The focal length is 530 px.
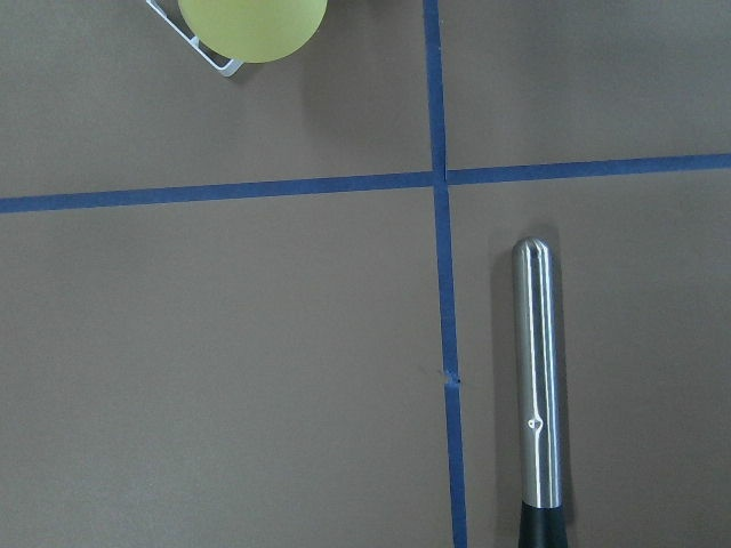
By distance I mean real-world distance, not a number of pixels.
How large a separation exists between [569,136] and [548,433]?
195mm

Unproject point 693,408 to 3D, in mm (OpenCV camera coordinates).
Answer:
(222, 89, 359)

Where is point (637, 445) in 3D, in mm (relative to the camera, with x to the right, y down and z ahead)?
(185, 115, 360)

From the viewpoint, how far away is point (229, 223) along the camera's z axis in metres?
0.351

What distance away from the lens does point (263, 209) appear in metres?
0.350

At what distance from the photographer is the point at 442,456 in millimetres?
361

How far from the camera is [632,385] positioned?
1.172 feet

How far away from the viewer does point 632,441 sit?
360 millimetres

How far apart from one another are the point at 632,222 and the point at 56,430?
411 mm

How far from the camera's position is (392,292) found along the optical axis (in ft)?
1.161

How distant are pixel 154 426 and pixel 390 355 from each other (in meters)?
0.166

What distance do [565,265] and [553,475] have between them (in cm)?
13.9

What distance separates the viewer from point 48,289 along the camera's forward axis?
35.4 centimetres

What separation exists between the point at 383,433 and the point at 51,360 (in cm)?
22.8

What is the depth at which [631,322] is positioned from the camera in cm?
35.5

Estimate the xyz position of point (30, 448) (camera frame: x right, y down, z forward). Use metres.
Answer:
(-0.229, 0.117, 0.360)

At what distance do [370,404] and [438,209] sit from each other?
13.8 centimetres

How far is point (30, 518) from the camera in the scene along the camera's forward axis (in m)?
0.364
